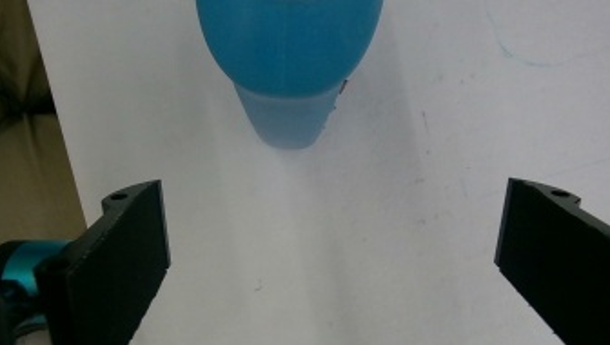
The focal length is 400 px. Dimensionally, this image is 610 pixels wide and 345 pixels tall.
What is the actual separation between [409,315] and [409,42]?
182mm

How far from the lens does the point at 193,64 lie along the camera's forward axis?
0.856 ft

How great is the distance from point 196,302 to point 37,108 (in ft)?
1.069

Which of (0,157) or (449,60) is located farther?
(0,157)

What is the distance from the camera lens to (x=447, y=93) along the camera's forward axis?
0.268 metres

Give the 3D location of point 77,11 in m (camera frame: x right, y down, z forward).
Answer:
(-0.153, -0.108, 0.259)

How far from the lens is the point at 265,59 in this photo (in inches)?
3.97

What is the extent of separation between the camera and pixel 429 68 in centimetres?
26.8

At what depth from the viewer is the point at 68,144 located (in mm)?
256

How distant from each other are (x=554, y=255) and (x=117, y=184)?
0.811 feet

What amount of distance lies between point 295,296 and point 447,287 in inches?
3.98

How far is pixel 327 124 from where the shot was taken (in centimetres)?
26.4

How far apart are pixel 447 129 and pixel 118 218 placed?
0.235 metres

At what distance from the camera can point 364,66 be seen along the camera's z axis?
0.266 metres

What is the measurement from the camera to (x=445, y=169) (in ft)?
0.875

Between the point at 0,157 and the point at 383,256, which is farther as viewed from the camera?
the point at 0,157

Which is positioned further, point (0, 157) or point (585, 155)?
point (0, 157)

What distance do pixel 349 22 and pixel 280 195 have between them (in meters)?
0.173

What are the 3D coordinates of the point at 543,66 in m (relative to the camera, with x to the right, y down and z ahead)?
(0.162, -0.072, 0.272)

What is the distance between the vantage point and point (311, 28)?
0.097 m

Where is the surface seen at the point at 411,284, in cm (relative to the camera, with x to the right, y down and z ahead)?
(7.0, 7.4, 26.3)
